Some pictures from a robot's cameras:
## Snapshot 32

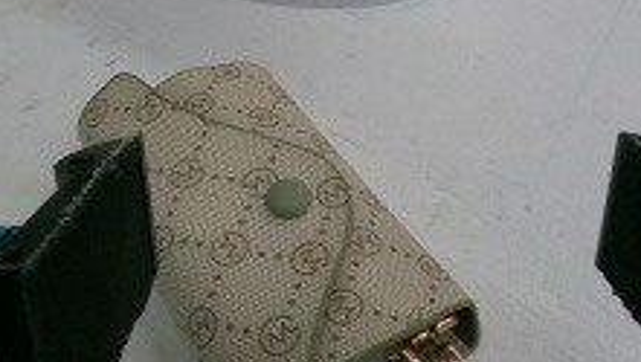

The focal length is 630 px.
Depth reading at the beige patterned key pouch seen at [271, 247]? Along the camera's viewing axis, the beige patterned key pouch seen at [271, 247] is 132 millimetres out.
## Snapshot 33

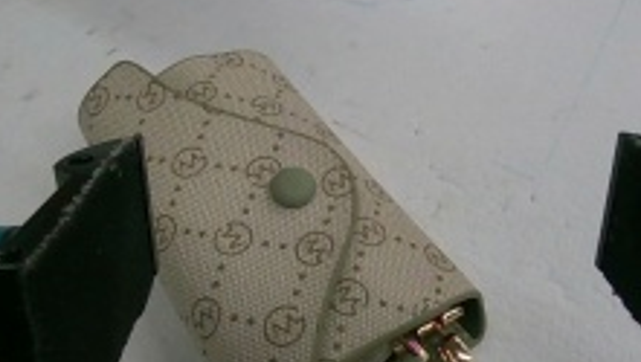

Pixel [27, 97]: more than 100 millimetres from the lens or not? yes
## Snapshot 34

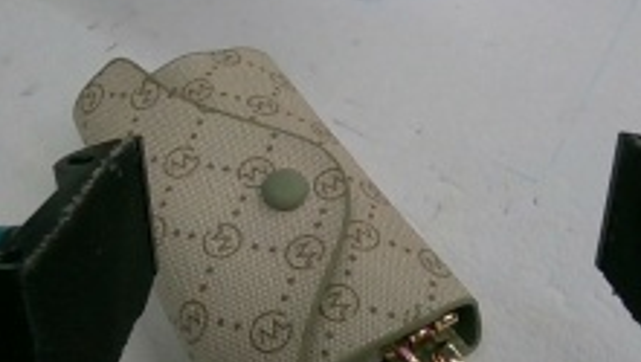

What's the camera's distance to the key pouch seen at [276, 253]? The depth at the key pouch seen at [276, 253] is 127 millimetres.
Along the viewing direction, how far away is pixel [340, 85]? The distance between the lens and pixel [340, 85] is 213 millimetres.
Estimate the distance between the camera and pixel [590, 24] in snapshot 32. The picture puts pixel [590, 24] in snapshot 32 at a depth of 262 millimetres.
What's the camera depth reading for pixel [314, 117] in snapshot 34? From the lens, pixel [314, 117] in snapshot 34 is about 166 millimetres away.
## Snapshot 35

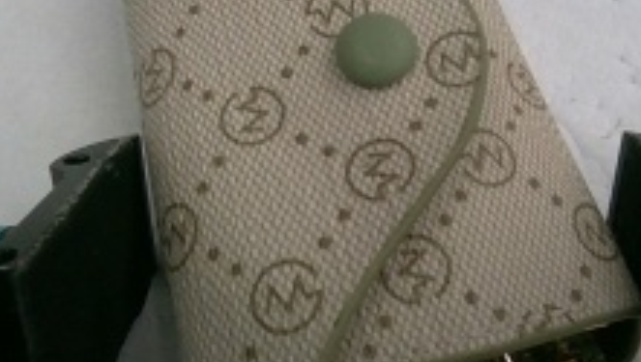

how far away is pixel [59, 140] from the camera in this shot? From the viewpoint of this photo, pixel [59, 140] is 108 millimetres away.
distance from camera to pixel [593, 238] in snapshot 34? The camera is separated from pixel [593, 238] in snapshot 34 by 174 millimetres.
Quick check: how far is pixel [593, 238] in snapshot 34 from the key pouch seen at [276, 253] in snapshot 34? The Euclidean distance from pixel [593, 238] in snapshot 34 to the key pouch seen at [276, 253] in snapshot 34 measures 97 millimetres.
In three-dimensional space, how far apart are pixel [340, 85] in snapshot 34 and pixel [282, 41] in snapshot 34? The estimated distance from pixel [282, 41] in snapshot 34 to pixel [340, 85] in snapshot 34 is 30 millimetres.
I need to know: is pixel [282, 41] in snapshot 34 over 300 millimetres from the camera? no
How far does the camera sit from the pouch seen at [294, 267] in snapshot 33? The estimated depth of the pouch seen at [294, 267] in snapshot 33 from the camera is 127 millimetres.
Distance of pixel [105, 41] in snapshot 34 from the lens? The range from the camera to pixel [105, 41] in snapshot 34 is 220 millimetres.
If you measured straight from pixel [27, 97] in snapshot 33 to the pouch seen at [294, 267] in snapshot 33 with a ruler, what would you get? The distance of pixel [27, 97] in snapshot 33 from the pouch seen at [294, 267] in snapshot 33 is about 123 millimetres.
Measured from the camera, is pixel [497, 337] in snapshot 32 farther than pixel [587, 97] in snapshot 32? no
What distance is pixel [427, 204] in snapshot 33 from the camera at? Along the camera's viewing axis, pixel [427, 204] in snapshot 33 is 182 millimetres out.
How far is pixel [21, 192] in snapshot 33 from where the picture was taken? Pixel [21, 192] in snapshot 33 lies at roughly 174 millimetres from the camera.
